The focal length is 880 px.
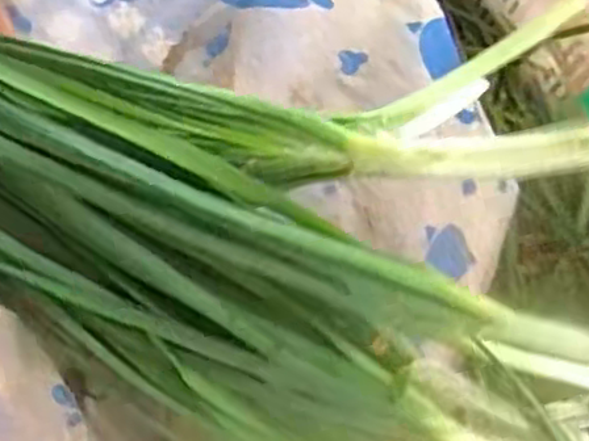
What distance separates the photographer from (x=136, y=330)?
28.9cm

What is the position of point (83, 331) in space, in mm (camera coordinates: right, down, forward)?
(-72, 38, 297)

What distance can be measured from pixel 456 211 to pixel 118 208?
0.19 meters

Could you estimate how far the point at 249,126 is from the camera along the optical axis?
27.8 centimetres

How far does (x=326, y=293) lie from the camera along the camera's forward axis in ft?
0.89

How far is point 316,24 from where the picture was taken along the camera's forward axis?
40.0 cm

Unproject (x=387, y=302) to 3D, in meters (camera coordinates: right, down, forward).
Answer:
(0.027, 0.024, 0.268)

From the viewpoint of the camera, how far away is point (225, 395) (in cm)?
29.5

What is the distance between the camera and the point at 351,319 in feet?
0.90

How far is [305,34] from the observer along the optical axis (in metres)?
0.40

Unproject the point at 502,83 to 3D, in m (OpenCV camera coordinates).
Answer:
(0.163, -0.109, 0.699)

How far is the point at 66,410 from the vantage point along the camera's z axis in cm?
30.0

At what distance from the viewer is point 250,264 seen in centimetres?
27.4
